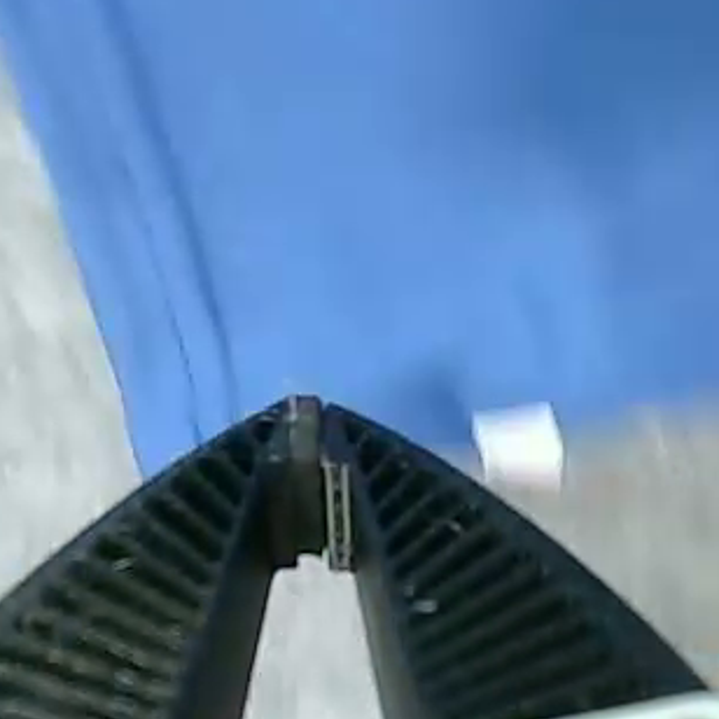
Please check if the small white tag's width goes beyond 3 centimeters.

no

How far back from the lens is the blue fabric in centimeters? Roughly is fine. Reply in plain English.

It's 17 centimeters away.

